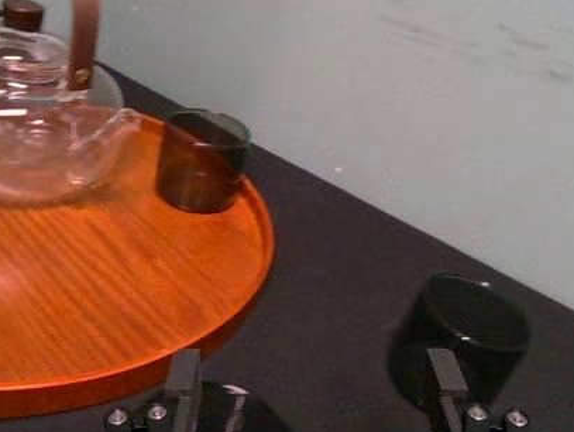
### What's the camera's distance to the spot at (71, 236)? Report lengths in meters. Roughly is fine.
Around 0.37 meters.

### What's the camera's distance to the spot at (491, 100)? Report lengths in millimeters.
Around 461 millimeters.

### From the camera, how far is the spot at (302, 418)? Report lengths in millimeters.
Around 296 millimeters.

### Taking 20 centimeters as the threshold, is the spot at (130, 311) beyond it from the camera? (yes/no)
Yes.

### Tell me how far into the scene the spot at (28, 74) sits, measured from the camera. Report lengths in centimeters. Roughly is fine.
Around 35 centimeters.

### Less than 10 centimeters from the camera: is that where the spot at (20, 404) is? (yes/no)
No.

